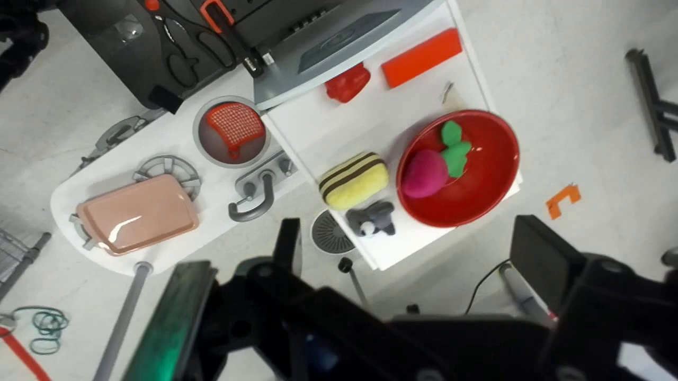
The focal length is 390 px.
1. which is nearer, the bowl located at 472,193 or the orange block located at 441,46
Closer: the orange block
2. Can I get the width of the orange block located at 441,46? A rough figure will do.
roughly 1 in
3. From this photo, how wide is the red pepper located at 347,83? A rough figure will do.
Somewhere near 1 in.
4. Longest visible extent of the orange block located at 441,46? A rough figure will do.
Looks like 4 in.
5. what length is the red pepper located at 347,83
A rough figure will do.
Roughly 2 in.
